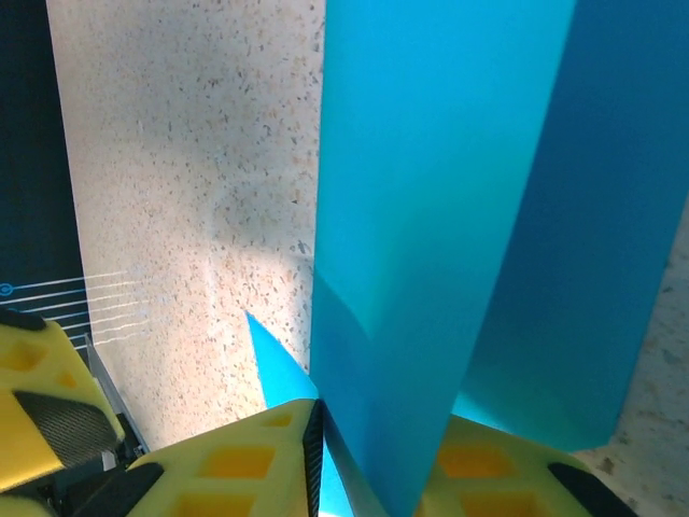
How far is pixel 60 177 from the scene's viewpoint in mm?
564

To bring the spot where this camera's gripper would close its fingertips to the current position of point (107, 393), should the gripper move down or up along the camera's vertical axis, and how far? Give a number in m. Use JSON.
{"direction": "down", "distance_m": 0.142}

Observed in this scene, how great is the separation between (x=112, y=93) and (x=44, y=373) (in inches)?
11.12

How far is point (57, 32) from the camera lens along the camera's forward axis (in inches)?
18.13

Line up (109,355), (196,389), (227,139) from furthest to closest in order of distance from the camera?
(109,355), (196,389), (227,139)

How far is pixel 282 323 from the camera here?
0.549ft

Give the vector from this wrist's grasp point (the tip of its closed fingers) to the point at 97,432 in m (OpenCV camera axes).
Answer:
(-0.067, 0.010, 0.017)

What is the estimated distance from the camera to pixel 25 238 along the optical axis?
1.854 ft

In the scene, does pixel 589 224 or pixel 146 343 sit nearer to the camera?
pixel 589 224

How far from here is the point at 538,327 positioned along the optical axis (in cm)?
8.6

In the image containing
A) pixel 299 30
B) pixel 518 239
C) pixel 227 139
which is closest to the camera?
pixel 518 239

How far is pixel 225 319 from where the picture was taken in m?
0.212

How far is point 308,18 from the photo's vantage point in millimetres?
128

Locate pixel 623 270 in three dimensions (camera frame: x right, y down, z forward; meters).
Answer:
(0.048, 0.001, 0.073)

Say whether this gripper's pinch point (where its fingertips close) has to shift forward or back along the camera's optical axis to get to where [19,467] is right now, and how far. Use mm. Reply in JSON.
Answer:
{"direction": "forward", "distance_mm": 22}

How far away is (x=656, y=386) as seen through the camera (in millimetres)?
71

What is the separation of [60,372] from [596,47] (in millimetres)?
141

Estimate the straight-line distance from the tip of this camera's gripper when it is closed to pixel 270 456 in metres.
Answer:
0.029

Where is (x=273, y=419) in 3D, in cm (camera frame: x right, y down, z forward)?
(-1.4, 3.0, 8.0)

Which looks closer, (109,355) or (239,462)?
(239,462)

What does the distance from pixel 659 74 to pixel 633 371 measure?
0.049 m

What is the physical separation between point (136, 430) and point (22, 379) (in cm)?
39.4

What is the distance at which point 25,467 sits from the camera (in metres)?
0.115

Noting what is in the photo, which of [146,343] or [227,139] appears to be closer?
[227,139]

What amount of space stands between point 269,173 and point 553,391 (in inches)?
4.66

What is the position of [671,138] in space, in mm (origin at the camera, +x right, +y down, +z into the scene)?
(50, -19, 65)

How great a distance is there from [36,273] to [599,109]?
27.63 inches
